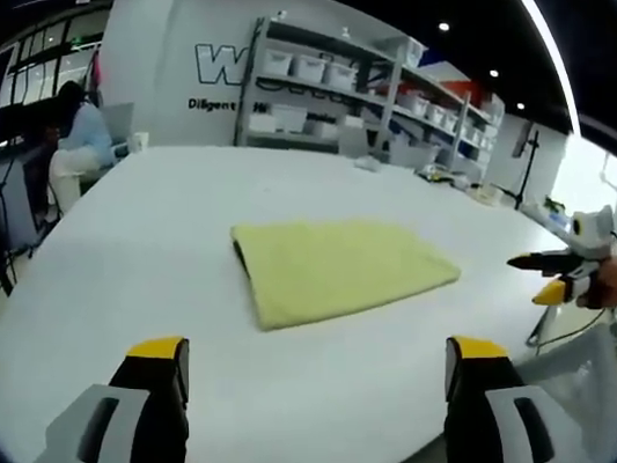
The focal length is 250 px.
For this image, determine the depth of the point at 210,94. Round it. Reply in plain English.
The camera sees the point at 210,94 at a depth of 218 centimetres.
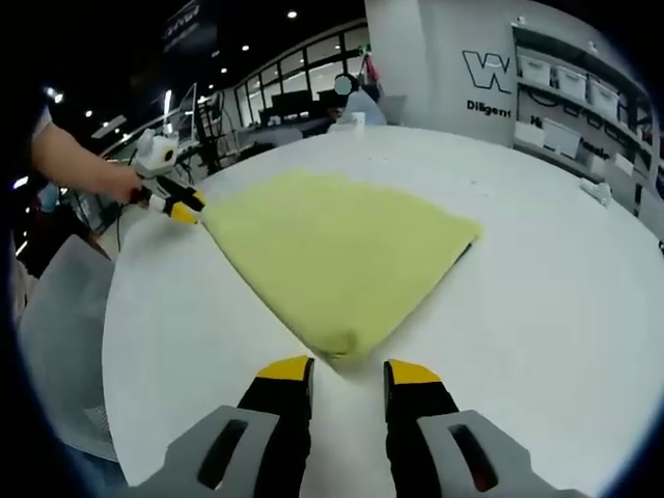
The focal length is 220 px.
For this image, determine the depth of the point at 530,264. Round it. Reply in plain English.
The camera sees the point at 530,264 at a depth of 16 centimetres.
